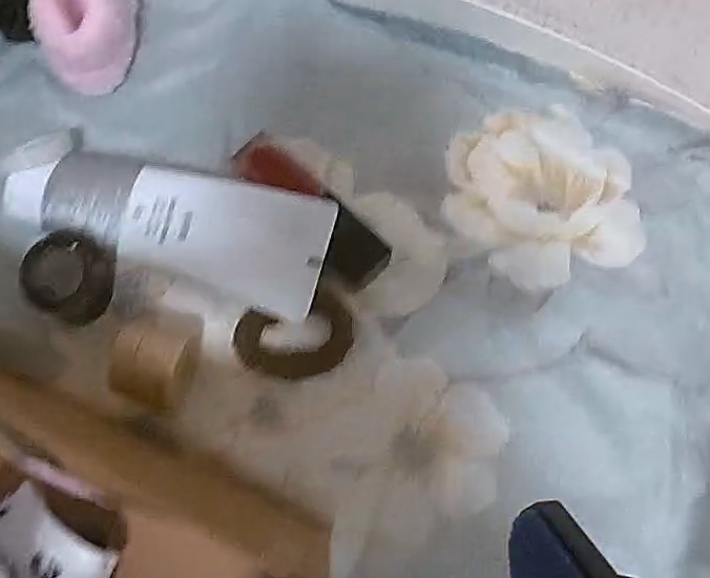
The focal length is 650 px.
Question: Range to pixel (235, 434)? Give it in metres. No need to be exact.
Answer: Looking through the camera, pixel (235, 434) is about 0.26 metres away.

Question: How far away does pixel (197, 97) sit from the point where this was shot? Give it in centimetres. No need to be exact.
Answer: Along the camera's viewing axis, pixel (197, 97) is 29 centimetres out.

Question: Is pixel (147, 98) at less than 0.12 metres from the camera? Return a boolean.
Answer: false

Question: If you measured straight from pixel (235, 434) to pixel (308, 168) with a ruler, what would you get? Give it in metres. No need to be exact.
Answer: Measured point to point, pixel (235, 434) and pixel (308, 168) are 0.12 metres apart.

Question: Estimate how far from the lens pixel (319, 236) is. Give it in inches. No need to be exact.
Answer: Pixel (319, 236) is at a depth of 11 inches.

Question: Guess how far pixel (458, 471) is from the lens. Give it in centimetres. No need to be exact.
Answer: The estimated depth of pixel (458, 471) from the camera is 26 centimetres.

